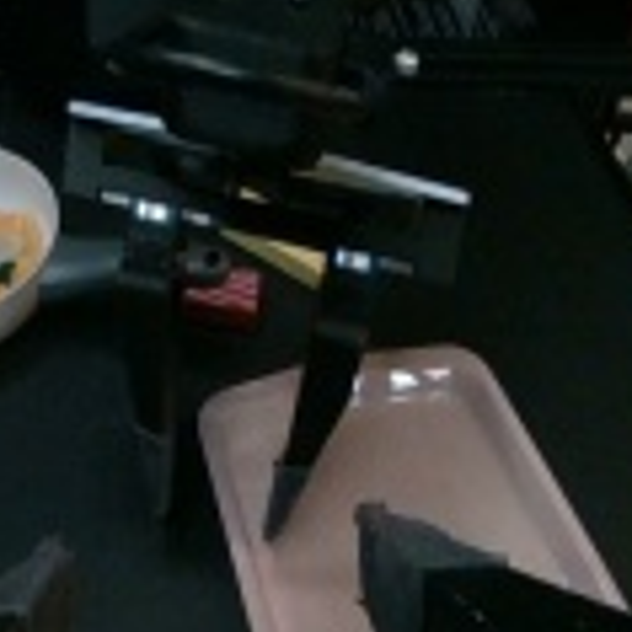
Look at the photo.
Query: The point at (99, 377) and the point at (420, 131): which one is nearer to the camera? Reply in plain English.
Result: It's the point at (99, 377).
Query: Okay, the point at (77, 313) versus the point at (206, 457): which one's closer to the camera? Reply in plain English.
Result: The point at (206, 457) sits closer.
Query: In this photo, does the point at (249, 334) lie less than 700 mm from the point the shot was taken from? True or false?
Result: True.
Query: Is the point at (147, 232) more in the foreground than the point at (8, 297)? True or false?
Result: True.
